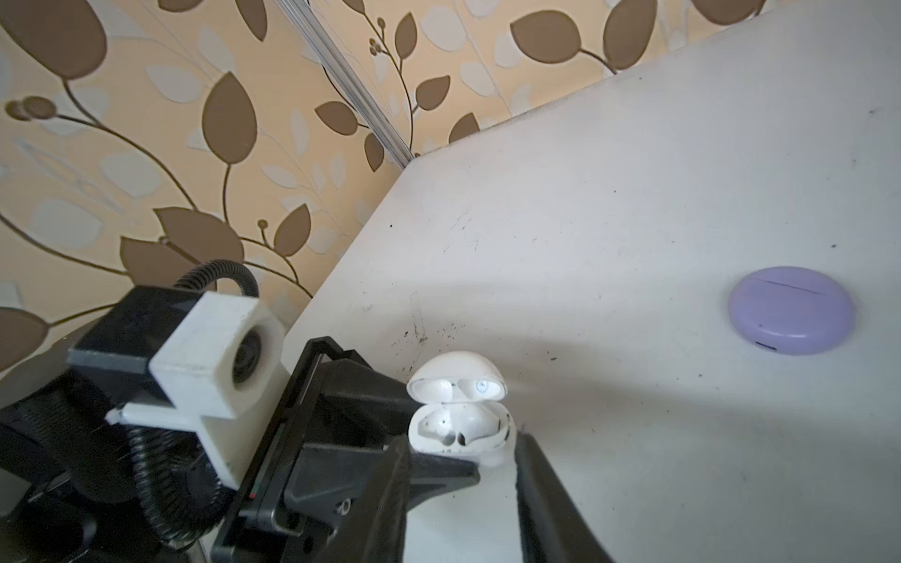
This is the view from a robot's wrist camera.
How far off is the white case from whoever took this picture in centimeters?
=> 13.8 centimeters
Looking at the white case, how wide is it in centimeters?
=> 4.0 centimeters
